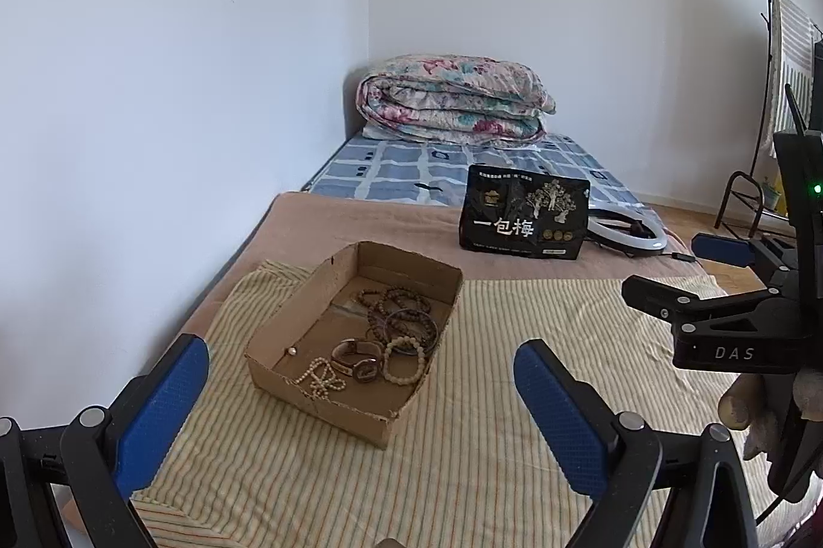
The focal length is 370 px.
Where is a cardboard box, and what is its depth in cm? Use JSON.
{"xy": [420, 264], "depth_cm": 51.1}
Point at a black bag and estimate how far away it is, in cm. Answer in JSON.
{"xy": [525, 219], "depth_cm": 60.8}
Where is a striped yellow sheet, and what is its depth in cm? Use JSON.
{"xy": [507, 396], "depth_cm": 36.5}
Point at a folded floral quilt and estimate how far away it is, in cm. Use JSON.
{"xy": [453, 101], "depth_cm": 126.0}
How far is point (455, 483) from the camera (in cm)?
28.1
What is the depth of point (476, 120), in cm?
127.8
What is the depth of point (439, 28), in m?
1.536
